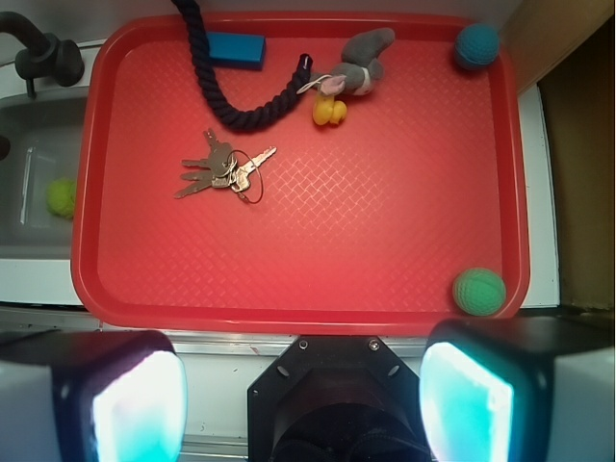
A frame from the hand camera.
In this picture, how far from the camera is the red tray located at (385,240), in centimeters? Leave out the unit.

30.3

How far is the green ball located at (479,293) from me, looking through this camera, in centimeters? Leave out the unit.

27.2

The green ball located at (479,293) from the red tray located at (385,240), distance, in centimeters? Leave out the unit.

9.4

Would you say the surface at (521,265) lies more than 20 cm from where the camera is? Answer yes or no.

Yes.

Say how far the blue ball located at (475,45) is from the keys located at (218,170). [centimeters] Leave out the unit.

26.9

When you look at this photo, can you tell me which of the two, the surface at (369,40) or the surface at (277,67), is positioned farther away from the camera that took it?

surface at (277,67)

